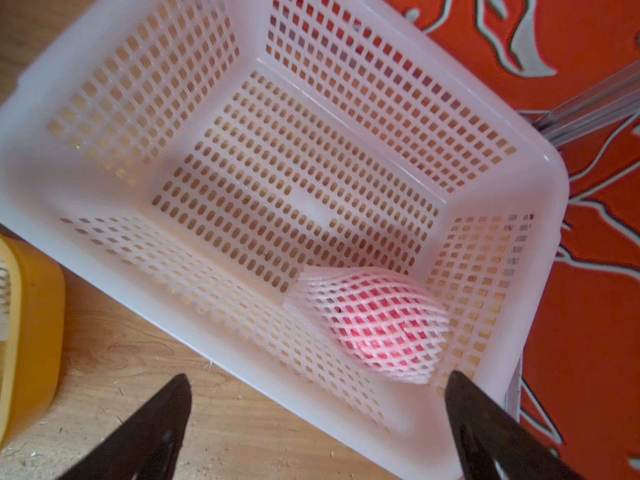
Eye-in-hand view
Where along the depth axis is point (444, 71), counting from the camera?
(A) 48.9cm (B) 73.7cm (C) 21.5cm (D) 32.4cm
C
depth of point (526, 419)
(A) 35.2cm (B) 22.6cm
A
Could you check if point (433, 92) is closer to the camera than 10cm?
(A) Yes (B) No
B
Which is further into the scene, point (193, 111) or point (38, 279)?
(A) point (38, 279) (B) point (193, 111)
B
So how far away from us is point (211, 194) in this picture?
(A) 12.0cm (B) 5.5cm (C) 26.4cm
C
Would you say point (397, 74) lies more than 48cm from where the camera is?
(A) Yes (B) No
B
Say how far point (211, 194) is from point (193, 111).
(A) 7.4cm (B) 15.9cm
A
